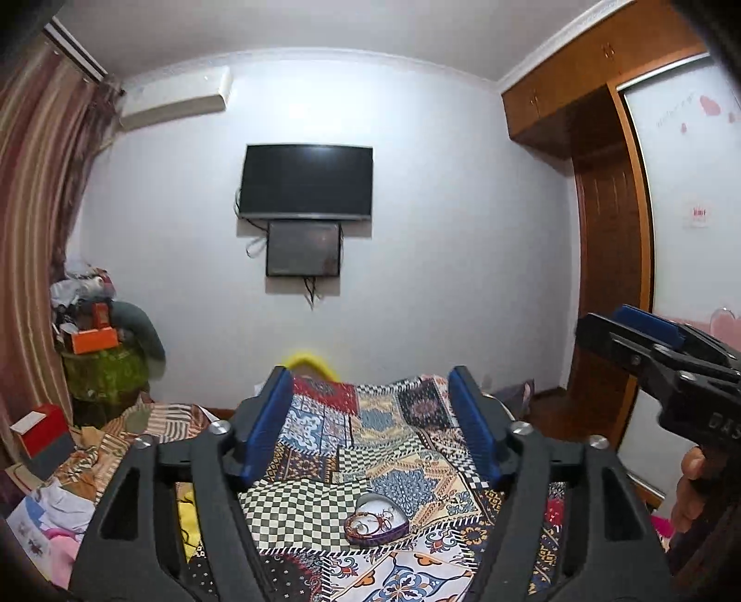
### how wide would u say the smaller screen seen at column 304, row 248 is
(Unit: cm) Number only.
39.8

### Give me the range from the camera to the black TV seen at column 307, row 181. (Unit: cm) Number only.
143.1

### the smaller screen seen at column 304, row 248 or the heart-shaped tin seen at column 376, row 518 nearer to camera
heart-shaped tin

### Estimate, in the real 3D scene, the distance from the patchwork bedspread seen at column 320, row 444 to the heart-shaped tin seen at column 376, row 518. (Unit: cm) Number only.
31.8

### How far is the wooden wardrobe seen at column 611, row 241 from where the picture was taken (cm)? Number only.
150.2

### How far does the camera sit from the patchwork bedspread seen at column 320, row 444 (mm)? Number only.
642

